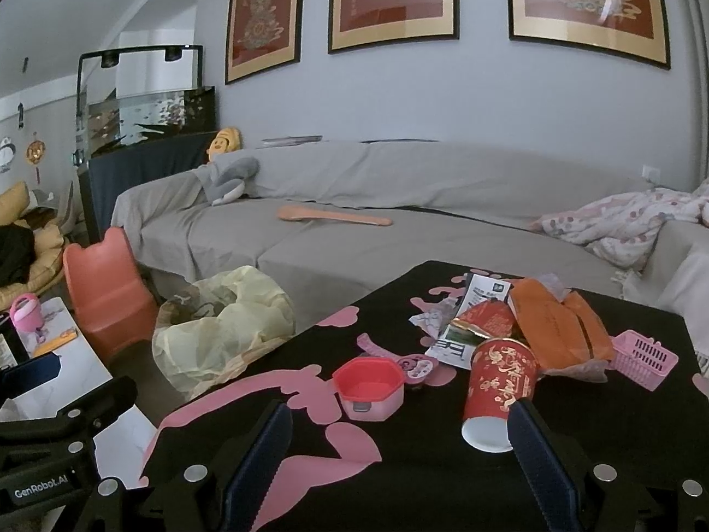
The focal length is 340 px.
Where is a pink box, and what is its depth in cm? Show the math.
Location: (369, 387)
Opposite edges: (336, 389), (403, 389)
Apparent size = 403 - 336 = 67 px
True size ≈ 6.4 cm
Distance = focal length * true size / apparent size = 340 * 6.4 / 67 = 32.5 cm
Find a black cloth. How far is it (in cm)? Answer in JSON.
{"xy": [454, 524], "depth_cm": 20.4}
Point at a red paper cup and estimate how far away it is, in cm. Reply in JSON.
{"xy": [500, 387], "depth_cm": 25.8}
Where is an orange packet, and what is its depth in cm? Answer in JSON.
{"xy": [557, 327], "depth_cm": 33.6}
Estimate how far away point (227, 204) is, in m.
1.453
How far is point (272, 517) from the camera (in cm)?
20.7
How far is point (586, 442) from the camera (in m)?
0.260
